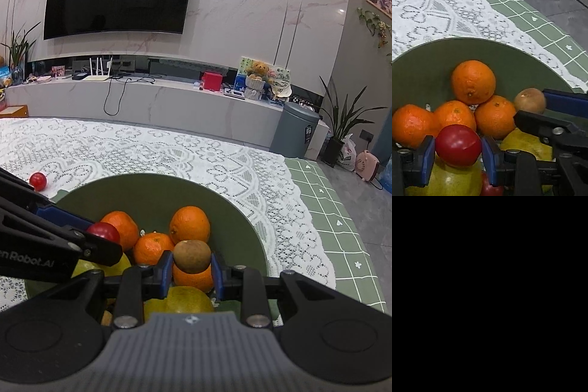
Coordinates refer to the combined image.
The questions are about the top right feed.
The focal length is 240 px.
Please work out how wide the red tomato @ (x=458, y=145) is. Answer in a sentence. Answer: I'd estimate 2.9 cm.
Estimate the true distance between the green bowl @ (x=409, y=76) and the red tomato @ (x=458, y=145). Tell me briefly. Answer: Somewhere around 9.4 cm.
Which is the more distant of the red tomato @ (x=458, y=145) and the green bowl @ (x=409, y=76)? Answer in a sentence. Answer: The green bowl is the more distant one.
